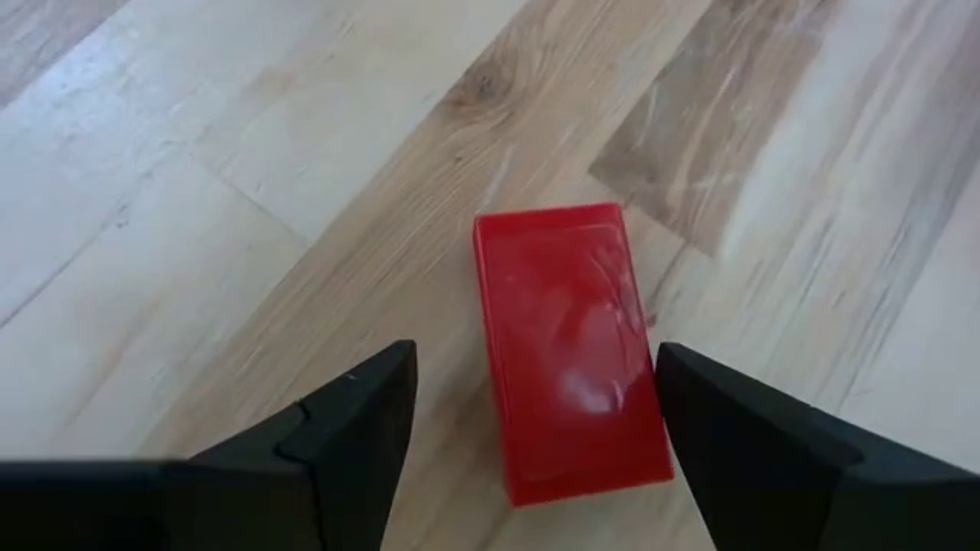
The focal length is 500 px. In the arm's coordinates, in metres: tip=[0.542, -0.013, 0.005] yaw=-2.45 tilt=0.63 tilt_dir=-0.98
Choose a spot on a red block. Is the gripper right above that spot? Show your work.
Red block: at (570, 352)
Where the gripper would land: (539, 362)
Error right in the picture ≈ 0.006 m
Error up in the picture ≈ 0.001 m
Picture right, in the arm's axes = (cos(yaw), sin(yaw)) = (cos(-2.45), sin(-2.45)) = (-0.770, -0.638)
Picture up, in the arm's axes = (-sin(yaw), cos(yaw)) = (0.638, -0.770)
Move = error right * picture right + error up * picture up = 0.006 * (-0.770, -0.638) + 0.001 * (0.638, -0.770) = (-0.004, -0.005) m
Target = tip + move = (0.542, -0.013) + (-0.004, -0.005) = (0.538, -0.018) m
Length of the move = sqrt((-0.004)^2 + (-0.005)^2) = 0.006 m
Lined up (within 0.02 m)? 0.006 < 0.02, so yes
